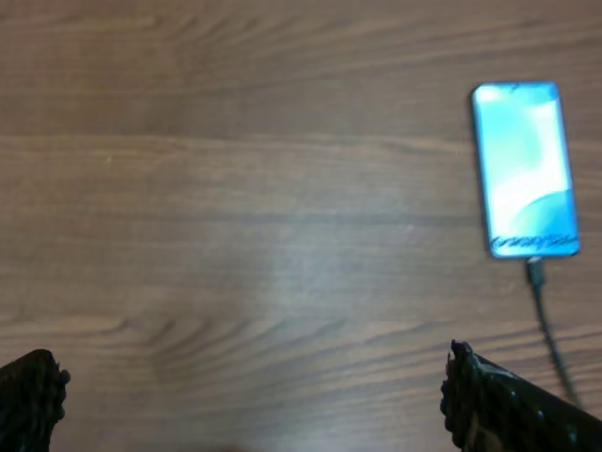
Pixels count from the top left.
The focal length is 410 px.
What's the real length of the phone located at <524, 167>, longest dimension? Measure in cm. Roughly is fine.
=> It's about 16 centimetres long.
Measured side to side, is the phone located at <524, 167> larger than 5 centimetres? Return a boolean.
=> True
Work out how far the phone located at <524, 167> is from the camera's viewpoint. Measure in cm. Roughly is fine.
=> I'd say 36 centimetres.
